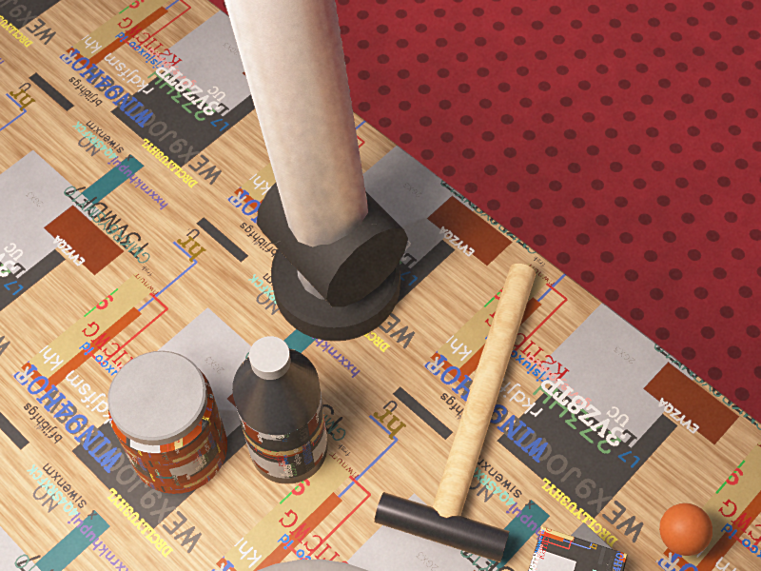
Which sits closer to the camera, the spot at pixel (x=67, y=215) or the ball at pixel (x=686, y=529), in this frame? Answer: ball at pixel (x=686, y=529)
Which sits closer to the camera, the jar at pixel (x=167, y=422) or the spot at pixel (x=463, y=33), in this frame? Answer: jar at pixel (x=167, y=422)
Which sits closer to the camera, the spot at pixel (x=230, y=59) or the spot at pixel (x=346, y=287), in this frame? Answer: spot at pixel (x=346, y=287)
